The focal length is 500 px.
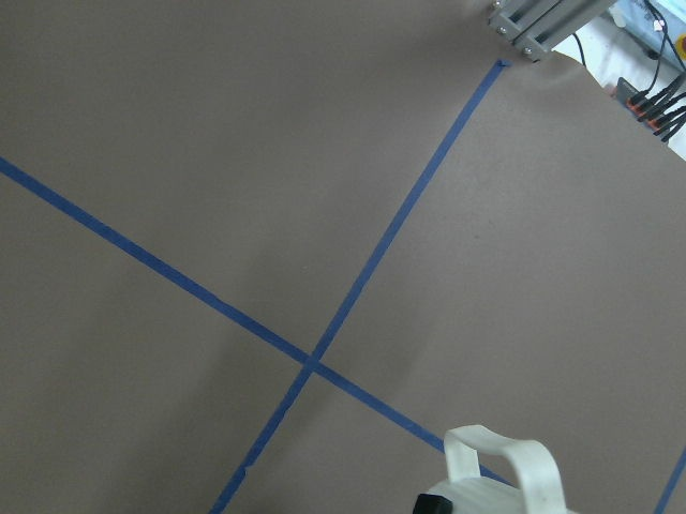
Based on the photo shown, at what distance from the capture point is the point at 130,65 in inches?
16.51

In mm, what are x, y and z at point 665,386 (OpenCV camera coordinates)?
(337, 132, 521)

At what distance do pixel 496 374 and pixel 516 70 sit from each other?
0.995 ft

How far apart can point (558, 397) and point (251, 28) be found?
17.92 inches

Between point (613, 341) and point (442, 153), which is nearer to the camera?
point (442, 153)

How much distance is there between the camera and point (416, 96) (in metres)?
0.477

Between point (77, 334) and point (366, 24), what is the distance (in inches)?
14.69

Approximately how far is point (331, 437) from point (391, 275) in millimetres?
154

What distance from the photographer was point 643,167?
0.531 m

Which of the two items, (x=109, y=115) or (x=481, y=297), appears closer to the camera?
(x=109, y=115)

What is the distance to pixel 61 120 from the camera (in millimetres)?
405

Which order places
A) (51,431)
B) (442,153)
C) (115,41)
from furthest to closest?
(442,153), (115,41), (51,431)

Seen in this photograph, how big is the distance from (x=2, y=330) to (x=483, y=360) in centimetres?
41.1

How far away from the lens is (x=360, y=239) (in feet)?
1.495

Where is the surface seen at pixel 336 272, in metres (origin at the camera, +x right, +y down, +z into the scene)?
(-0.007, 0.011, 0.449)

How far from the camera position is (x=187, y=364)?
416 mm

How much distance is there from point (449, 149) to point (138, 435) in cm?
37.4

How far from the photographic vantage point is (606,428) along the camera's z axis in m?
0.502

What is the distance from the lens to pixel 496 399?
0.477 metres

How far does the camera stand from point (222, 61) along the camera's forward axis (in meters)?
0.437

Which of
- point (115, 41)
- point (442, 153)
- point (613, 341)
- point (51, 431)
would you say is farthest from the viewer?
point (613, 341)

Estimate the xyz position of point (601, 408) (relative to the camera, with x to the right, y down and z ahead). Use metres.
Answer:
(0.261, 0.150, 0.502)

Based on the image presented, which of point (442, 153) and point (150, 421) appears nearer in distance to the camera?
point (150, 421)
